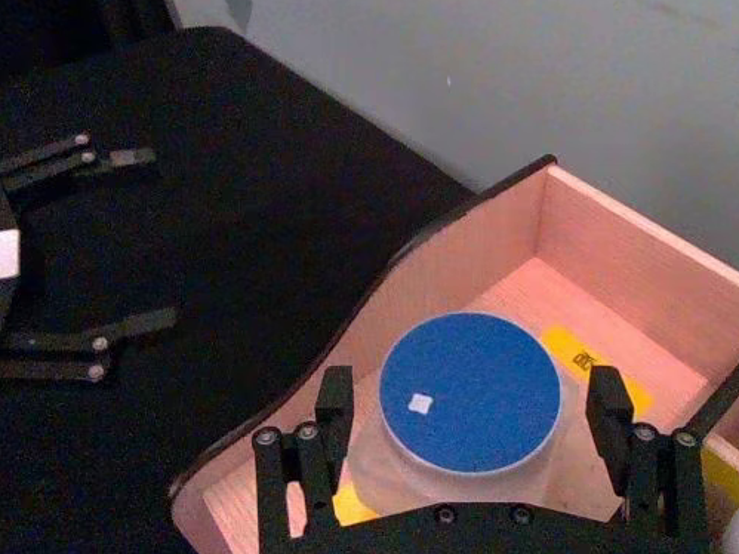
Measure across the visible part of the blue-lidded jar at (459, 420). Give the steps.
True size ~ 5.0 cm
Edges: (378, 397), (551, 447)
Size in pixels = sqrt((551 - 378)**2 + (447 - 397)**2) = 180 px
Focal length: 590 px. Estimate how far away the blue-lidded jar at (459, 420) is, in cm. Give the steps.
Depth = focal length * true size / size in pixels = 590 * 5.0 / 180 = 16.4 cm
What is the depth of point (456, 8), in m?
0.384
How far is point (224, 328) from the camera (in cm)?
35.9
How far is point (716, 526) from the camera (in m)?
0.183
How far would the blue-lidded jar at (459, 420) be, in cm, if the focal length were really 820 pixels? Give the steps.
Depth = focal length * true size / size in pixels = 820 * 5.0 / 180 = 22.8 cm
